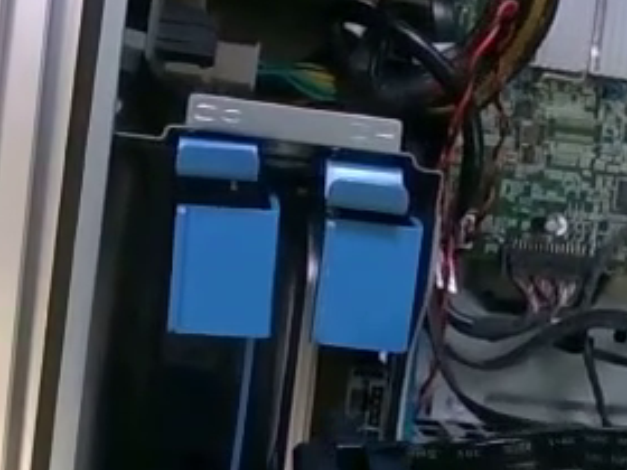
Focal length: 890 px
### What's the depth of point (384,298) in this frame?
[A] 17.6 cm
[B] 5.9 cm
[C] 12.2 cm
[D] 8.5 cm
[A]

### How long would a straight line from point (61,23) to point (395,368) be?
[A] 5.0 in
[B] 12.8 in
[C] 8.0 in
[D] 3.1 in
[C]

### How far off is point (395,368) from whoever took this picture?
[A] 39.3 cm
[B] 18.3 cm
[B]

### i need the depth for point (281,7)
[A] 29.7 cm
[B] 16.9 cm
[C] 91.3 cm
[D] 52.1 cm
[A]

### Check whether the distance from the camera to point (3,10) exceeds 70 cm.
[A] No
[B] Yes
[A]

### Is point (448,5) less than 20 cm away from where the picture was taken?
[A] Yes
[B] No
[B]

